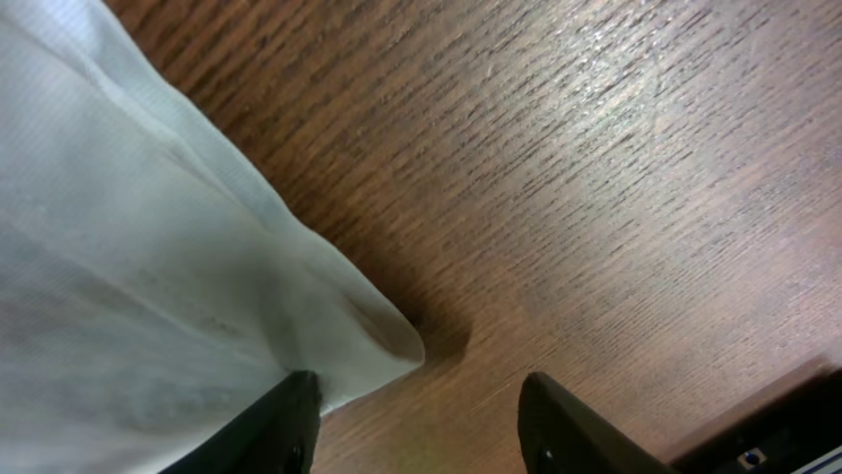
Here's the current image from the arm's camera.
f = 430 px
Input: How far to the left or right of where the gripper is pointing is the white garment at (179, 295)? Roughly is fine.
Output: 4 cm to the left.
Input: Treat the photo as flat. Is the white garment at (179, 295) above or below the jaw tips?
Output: Above.
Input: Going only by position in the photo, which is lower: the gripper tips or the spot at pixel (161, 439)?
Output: The spot at pixel (161, 439).
